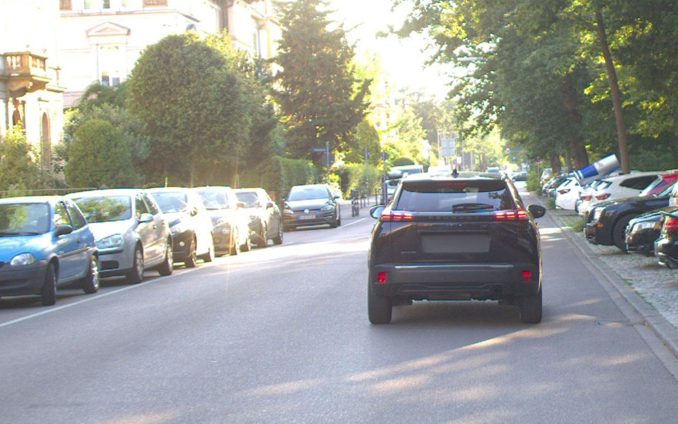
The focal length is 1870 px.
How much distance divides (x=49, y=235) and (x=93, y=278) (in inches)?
55.0

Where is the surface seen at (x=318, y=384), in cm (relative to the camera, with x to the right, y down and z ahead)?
(-15, 129, 1411)

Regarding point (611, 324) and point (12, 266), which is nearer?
point (611, 324)

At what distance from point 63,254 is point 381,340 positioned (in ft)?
24.5

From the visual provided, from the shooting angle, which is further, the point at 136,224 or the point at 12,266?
the point at 136,224

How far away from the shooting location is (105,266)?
26.5 metres

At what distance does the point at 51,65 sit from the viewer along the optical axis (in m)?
66.6

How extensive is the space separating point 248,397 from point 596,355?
385cm

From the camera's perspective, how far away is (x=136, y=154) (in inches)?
2292

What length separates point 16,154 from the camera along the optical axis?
204 feet

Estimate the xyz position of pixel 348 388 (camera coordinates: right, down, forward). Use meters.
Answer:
(0.07, 1.29, 13.74)

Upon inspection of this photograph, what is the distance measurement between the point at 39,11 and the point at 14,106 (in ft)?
16.5

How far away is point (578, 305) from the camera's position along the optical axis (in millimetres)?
21873

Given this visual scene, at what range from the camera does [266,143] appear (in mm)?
75352

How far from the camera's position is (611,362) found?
15406 mm

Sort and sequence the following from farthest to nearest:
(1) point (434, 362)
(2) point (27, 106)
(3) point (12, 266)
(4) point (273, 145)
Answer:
(4) point (273, 145) > (2) point (27, 106) > (3) point (12, 266) > (1) point (434, 362)

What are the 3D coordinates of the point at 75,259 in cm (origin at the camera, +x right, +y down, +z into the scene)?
(-341, 62, 2442)

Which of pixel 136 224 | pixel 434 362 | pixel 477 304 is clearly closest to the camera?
pixel 434 362

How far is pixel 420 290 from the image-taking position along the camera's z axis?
58.8 ft

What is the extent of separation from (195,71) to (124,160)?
20.3 feet

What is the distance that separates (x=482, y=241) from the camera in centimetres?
1788

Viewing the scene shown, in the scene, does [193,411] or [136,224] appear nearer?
[193,411]

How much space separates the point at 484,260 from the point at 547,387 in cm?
449
